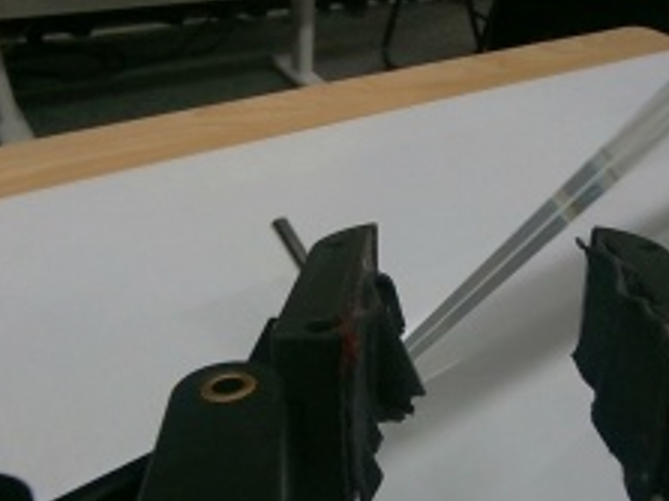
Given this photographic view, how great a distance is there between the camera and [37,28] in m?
1.974

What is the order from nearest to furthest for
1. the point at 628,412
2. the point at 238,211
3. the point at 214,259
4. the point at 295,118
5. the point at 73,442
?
the point at 628,412, the point at 73,442, the point at 214,259, the point at 238,211, the point at 295,118

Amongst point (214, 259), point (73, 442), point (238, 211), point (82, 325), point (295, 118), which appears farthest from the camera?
point (295, 118)

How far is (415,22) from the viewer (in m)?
2.441

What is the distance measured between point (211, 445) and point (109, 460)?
0.151m

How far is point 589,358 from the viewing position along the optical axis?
3.70 inches

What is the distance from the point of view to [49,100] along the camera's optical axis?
5.806 ft

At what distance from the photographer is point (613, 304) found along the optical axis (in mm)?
86

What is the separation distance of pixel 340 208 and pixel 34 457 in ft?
0.532

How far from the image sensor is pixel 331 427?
0.077m

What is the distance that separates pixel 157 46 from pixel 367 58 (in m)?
0.647

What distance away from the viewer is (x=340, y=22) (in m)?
2.383

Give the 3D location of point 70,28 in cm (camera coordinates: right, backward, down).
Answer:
(-76.4, -204.3, -65.3)

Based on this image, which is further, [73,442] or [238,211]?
[238,211]

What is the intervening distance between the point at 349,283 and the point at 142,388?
154mm

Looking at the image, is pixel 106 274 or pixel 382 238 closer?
pixel 106 274

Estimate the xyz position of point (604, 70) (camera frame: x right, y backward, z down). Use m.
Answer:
(0.204, -0.472, -0.137)

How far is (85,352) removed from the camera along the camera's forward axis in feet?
0.766

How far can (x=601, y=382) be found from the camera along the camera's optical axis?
8.9 cm

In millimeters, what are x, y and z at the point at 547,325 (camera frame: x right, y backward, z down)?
(85, -250, 30)

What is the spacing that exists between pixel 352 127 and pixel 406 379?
287mm

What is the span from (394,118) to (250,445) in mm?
339
